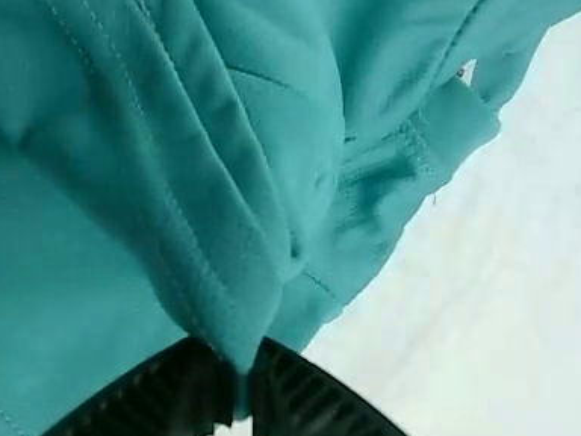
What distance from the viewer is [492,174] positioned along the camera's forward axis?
210mm

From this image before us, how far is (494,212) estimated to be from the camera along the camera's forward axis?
0.21m

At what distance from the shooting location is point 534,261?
0.716 ft

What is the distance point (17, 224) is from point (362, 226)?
0.09m

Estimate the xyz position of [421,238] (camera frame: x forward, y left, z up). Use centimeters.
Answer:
(20.4, -3.9, -0.6)

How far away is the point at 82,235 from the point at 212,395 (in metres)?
0.07

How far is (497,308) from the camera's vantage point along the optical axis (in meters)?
0.21

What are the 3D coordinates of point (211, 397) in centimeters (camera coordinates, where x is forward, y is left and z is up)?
(12.1, 1.4, -3.2)

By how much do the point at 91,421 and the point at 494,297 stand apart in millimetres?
147

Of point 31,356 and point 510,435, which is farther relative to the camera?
point 510,435

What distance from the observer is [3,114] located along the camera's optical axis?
0.15 m

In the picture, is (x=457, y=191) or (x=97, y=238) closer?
(x=97, y=238)

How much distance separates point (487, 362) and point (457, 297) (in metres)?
0.03

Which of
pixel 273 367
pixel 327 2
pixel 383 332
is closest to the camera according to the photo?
pixel 273 367

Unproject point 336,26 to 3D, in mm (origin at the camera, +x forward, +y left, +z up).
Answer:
(171, -11, 47)

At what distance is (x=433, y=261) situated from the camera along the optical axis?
0.21 meters

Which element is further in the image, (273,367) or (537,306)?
(537,306)

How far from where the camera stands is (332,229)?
18.7cm

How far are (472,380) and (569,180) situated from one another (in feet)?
0.23

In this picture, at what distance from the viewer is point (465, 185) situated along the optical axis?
207 mm

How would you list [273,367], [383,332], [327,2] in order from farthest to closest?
[383,332], [327,2], [273,367]

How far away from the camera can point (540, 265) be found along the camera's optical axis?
0.22 meters

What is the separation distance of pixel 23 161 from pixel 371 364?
4.41 inches
